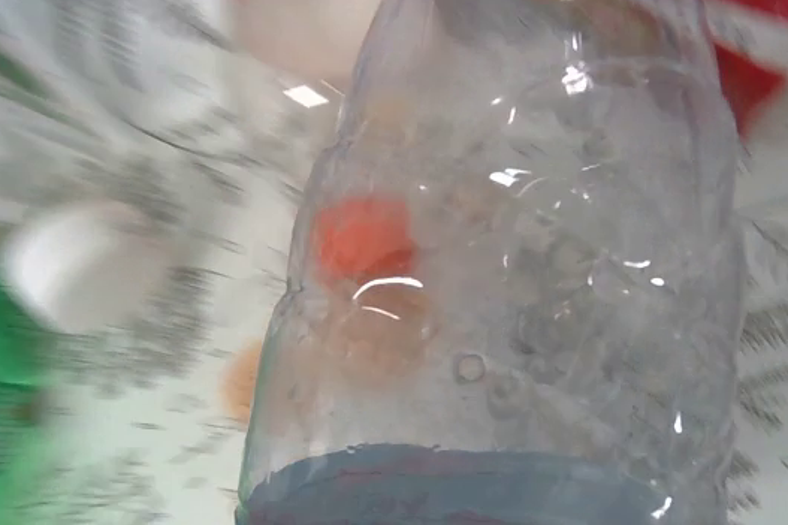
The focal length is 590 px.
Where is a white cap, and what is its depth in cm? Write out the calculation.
Pixel: (85, 262)
Opposite edges: (31, 313), (137, 208)
Apparent span = sqrt((137 - 31)^2 + (313 - 208)^2) = 149 px
Actual span ≈ 4.1 cm
Depth = focal length * actual span / apparent span = 590 * 4.1 / 149 = 16.2 cm
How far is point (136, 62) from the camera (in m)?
0.211
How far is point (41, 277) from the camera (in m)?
0.157
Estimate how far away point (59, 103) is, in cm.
21.6
